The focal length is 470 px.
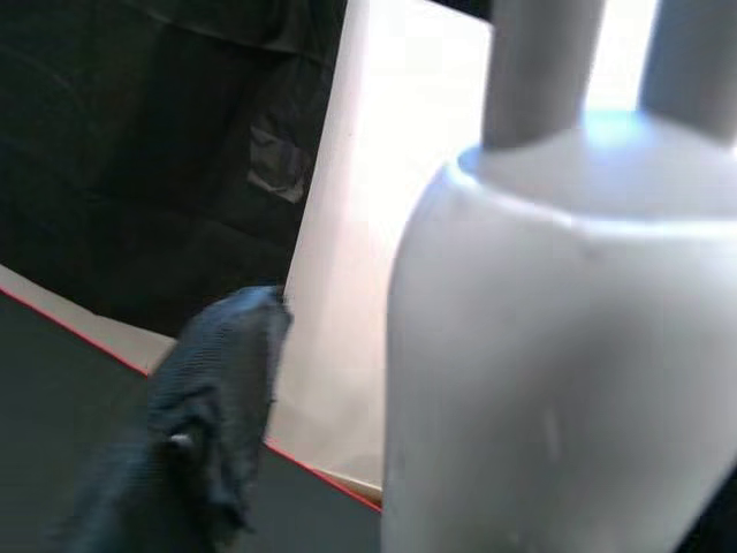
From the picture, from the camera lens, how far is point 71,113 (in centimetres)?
43.1

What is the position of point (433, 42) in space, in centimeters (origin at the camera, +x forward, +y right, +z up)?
(41.2, 5.5, 20.0)

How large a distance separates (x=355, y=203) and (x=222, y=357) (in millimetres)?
430

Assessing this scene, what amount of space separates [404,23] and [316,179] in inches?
6.61

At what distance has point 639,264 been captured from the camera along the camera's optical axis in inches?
1.94

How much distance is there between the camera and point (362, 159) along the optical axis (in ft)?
1.54

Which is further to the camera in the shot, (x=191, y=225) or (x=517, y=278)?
(x=191, y=225)

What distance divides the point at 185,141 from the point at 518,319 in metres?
0.44

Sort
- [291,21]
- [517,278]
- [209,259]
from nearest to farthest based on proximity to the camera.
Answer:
[517,278] < [291,21] < [209,259]

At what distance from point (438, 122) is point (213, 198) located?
23.1 centimetres

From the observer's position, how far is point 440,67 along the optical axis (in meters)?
0.42

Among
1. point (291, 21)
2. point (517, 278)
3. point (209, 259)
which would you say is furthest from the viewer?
point (209, 259)

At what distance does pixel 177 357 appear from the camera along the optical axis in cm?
7.2

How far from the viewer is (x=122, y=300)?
529mm

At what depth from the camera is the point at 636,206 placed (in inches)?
2.32

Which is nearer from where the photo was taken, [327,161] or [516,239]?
[516,239]

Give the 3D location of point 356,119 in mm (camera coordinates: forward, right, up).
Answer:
(452, -14, 144)

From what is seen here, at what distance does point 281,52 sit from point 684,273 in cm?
40.5

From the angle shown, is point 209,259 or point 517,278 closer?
point 517,278

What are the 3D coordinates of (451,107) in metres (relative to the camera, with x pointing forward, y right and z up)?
(0.437, 0.076, 0.150)

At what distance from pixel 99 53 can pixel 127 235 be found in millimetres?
175

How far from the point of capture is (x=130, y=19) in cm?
38.8

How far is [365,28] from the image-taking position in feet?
1.35
